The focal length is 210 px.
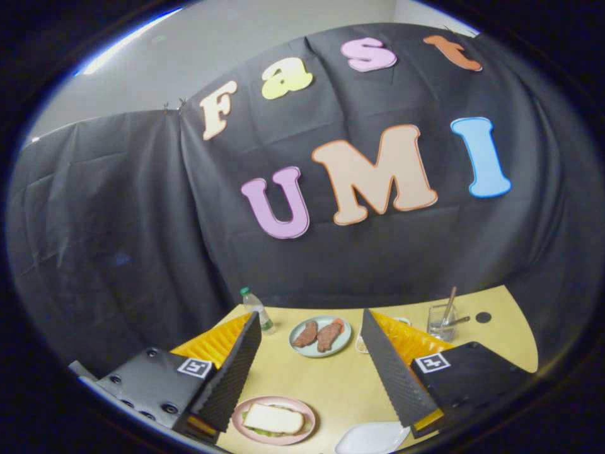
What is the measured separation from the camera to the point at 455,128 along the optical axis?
1.435ft

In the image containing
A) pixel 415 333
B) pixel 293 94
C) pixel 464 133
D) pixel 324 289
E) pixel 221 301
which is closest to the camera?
pixel 415 333

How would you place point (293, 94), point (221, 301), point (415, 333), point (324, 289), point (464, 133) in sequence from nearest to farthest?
point (415, 333)
point (464, 133)
point (293, 94)
point (324, 289)
point (221, 301)

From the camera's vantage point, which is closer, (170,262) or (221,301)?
(170,262)

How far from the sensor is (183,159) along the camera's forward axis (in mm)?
969

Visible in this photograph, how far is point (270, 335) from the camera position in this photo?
2.126 ft

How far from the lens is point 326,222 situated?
2.457 feet

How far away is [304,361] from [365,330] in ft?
1.684

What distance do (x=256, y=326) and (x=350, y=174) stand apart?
627mm

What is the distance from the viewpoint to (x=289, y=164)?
29.07 inches

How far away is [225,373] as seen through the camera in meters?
0.064

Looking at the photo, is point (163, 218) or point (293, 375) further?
point (163, 218)

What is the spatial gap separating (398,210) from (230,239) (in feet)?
2.574

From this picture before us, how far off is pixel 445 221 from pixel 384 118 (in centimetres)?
42.7

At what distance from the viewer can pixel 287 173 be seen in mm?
754

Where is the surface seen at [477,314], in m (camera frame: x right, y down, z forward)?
(0.563, 0.318, 0.426)

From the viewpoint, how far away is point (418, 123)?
1.623 feet

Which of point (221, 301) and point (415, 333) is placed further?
point (221, 301)

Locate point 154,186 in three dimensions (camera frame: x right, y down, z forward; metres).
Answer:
(-0.767, -0.244, 0.849)

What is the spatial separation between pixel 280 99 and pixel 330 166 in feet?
1.273

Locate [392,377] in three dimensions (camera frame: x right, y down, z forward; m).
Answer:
(0.042, 0.082, 0.066)

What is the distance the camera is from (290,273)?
89.8cm

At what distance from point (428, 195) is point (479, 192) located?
0.182 metres
